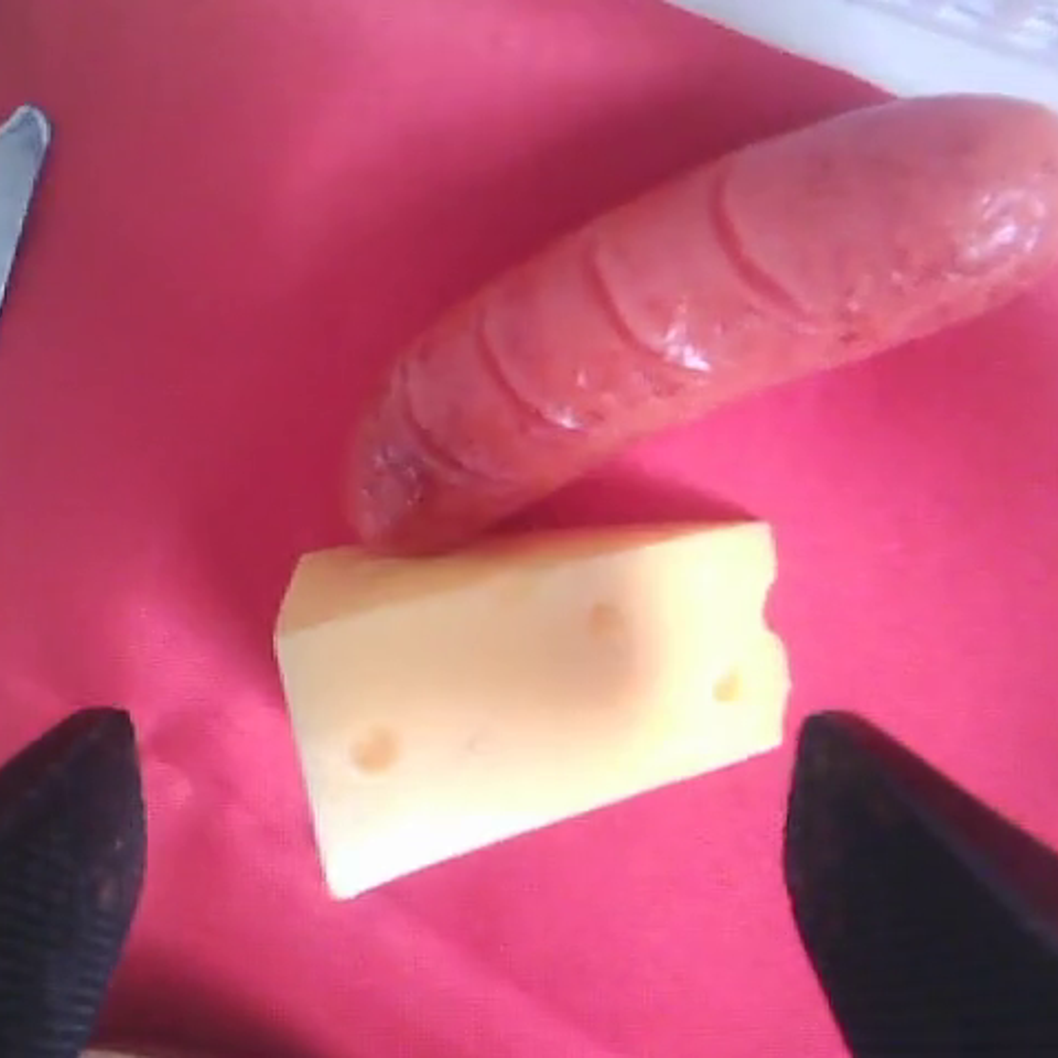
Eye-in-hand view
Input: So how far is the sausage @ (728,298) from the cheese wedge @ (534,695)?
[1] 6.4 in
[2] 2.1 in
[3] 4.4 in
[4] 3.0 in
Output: [2]
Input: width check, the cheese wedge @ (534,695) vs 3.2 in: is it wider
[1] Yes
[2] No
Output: [2]
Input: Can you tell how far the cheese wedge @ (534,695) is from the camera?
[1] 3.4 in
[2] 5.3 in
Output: [2]
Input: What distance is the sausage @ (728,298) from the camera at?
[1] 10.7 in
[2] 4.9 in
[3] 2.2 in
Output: [2]
